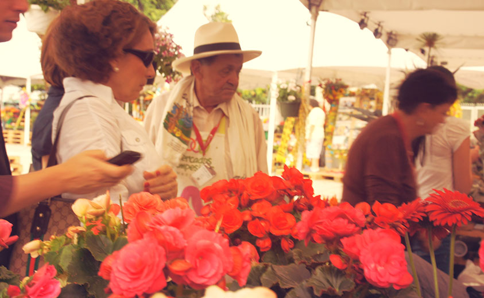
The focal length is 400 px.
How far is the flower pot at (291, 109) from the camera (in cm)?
643.8
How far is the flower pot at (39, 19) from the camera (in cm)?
220.5
